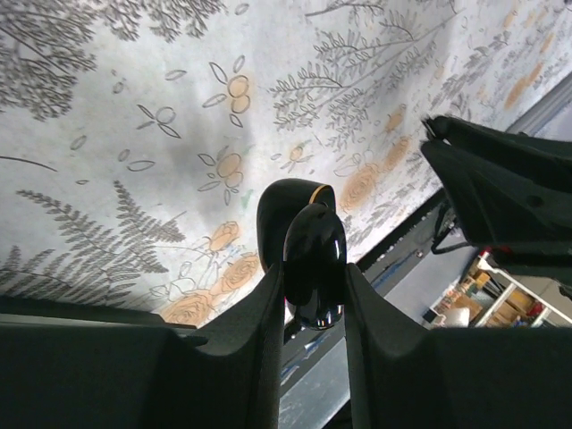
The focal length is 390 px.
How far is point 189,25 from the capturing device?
12.9 cm

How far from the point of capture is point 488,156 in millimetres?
231

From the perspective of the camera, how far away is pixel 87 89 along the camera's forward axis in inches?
4.75

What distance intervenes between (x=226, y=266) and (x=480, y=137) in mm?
174

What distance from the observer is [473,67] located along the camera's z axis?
0.291 metres

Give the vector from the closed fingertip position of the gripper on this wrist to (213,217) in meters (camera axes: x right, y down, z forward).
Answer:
(-0.048, -0.019, 0.043)

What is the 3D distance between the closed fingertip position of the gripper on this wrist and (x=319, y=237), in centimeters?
2.2

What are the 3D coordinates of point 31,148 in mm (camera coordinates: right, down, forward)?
(-75, -19, 120)

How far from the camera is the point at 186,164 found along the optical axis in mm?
161

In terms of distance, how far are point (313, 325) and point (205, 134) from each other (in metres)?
0.087

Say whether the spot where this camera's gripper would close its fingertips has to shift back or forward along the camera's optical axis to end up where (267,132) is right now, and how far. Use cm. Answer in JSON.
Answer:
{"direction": "forward", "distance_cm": 3.4}

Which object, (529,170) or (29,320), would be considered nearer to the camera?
(29,320)

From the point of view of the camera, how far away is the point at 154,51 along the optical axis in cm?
12.6

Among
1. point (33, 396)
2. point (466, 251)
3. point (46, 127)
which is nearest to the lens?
point (33, 396)

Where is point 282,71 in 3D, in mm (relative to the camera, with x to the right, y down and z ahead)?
(-1, -62, 166)

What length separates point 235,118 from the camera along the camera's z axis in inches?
6.45

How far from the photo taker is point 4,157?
117 millimetres

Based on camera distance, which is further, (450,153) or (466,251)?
(466,251)

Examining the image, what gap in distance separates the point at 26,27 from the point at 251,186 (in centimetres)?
11.0

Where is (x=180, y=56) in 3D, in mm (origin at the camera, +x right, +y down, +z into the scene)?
(-35, -53, 133)

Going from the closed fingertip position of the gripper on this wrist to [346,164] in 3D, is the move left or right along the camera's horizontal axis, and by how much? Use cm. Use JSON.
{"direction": "right", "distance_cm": 2.7}

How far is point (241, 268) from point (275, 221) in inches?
3.59

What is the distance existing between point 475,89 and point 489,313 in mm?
4282

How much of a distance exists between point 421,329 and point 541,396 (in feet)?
0.179

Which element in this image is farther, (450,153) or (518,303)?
(518,303)

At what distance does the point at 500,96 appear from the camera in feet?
1.228

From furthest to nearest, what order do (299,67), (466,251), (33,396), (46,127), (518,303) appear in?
(518,303), (466,251), (299,67), (46,127), (33,396)
